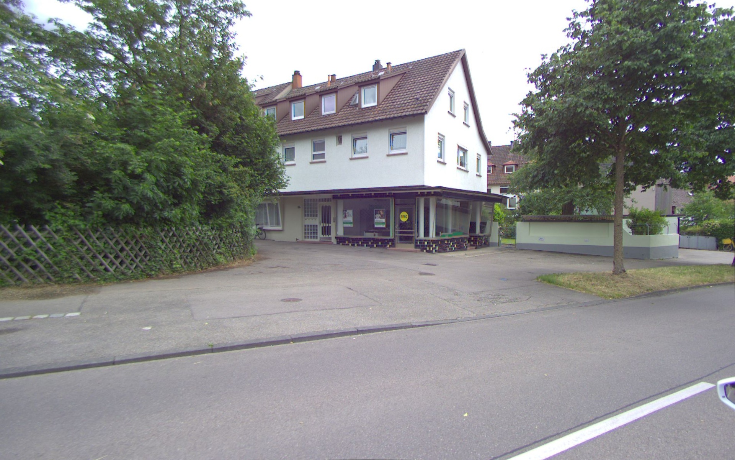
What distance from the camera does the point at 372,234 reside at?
18982 mm

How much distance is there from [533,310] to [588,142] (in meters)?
6.92

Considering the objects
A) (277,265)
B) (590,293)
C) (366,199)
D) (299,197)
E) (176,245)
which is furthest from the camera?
(366,199)

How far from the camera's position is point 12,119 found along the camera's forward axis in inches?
314

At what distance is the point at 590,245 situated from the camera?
21138 mm

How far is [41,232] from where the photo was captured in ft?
24.8

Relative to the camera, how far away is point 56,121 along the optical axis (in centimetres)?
763

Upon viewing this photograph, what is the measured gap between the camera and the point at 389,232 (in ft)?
61.4

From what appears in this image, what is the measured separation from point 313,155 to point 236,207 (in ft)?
31.6

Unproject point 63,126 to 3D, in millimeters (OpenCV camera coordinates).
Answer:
(-7265, -2423, 8928)

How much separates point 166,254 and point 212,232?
173cm

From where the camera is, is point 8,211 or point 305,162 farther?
point 305,162

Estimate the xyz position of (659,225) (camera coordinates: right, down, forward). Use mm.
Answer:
(19336, -456, 25208)

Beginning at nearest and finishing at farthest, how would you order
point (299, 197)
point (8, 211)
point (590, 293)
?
point (8, 211)
point (590, 293)
point (299, 197)

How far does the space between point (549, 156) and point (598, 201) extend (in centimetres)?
1115

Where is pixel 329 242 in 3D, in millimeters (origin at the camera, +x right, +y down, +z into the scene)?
(-2140, 482, 19793)

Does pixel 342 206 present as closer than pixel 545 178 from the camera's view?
No

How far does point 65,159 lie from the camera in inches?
320

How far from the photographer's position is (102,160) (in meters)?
8.61

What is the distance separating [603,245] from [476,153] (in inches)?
380

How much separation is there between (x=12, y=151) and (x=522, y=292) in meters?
10.8

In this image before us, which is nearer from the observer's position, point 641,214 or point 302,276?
point 302,276

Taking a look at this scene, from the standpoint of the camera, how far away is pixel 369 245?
60.6 ft
